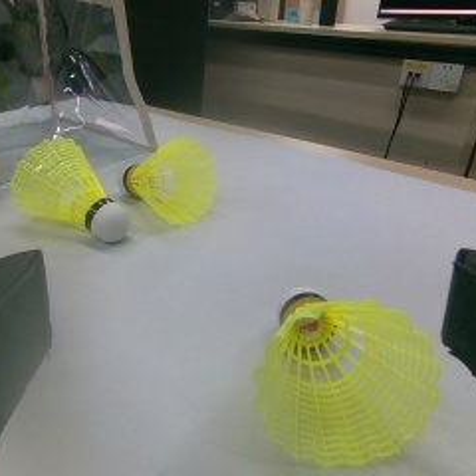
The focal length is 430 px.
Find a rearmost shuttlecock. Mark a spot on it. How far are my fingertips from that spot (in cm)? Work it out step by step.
Where the fingertips would meet: at (241, 270), depth ≈ 11.2 cm
Rearmost shuttlecock: at (171, 181), depth ≈ 34.4 cm
Forward = object depth - fingertip depth = 34.4 - 11.2 = 23.2 cm
Right of the fingertips ≈ -3.7 cm
Down from the fingertips ≈ -5.4 cm
Distance = √(forward² + right² + down²) = √(23.2² + (-3.7)² + (-5.4)²) = 24.1 cm
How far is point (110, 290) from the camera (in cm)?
24.7
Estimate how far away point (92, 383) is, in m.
0.19
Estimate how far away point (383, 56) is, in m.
1.36
